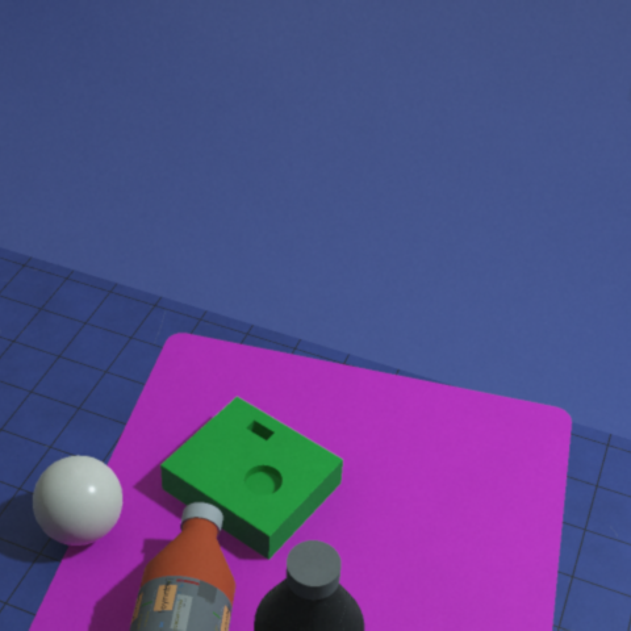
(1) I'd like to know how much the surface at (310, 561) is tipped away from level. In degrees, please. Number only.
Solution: 0
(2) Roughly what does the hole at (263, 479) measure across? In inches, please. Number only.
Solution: 1
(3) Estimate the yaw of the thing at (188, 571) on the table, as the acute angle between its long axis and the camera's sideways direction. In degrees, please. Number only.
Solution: 85
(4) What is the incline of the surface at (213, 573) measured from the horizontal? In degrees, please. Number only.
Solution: 36
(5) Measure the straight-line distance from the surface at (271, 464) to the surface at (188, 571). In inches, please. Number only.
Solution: 6
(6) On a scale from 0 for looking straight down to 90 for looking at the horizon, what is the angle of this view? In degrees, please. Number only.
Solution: 47
